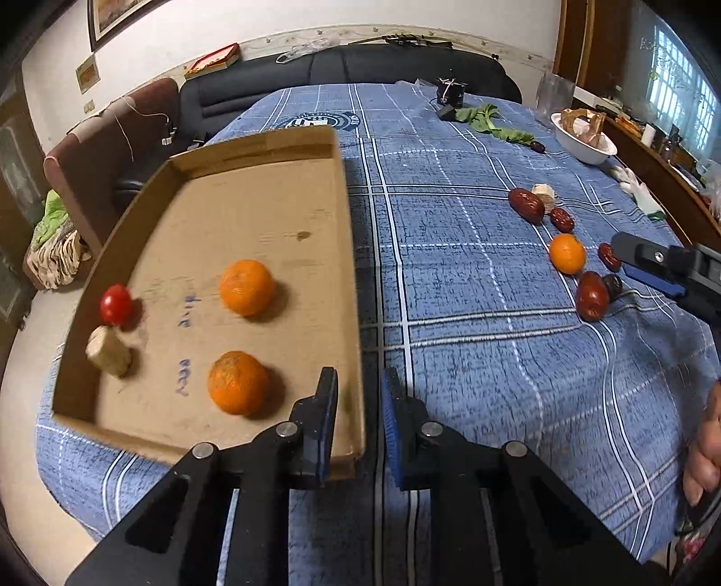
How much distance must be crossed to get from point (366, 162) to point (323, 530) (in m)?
0.327

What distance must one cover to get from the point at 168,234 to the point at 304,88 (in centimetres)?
55.6

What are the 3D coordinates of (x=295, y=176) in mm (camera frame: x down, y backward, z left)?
(-130, -259, 66)

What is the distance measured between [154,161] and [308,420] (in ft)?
5.022

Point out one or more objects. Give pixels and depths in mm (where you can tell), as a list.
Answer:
- shallow cardboard tray (252,148): 261 mm
- pale chunk (108,352)
- cherry tomato (115,304)

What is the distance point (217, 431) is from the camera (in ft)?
0.398

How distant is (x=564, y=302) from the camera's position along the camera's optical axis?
17.2 centimetres

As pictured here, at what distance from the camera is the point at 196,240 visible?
0.680ft

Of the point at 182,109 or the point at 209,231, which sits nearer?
the point at 209,231

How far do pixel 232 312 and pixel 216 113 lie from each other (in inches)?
60.44

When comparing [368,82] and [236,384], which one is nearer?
[236,384]

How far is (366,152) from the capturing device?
0.298 metres

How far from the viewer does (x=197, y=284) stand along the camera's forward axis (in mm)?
178

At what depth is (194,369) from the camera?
0.141m

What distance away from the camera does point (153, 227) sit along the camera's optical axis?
0.224 metres

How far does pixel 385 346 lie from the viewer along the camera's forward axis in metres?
0.156

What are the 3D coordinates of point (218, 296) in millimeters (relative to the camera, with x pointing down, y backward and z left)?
(-4, -172, 96)

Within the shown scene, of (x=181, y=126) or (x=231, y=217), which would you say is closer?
(x=231, y=217)
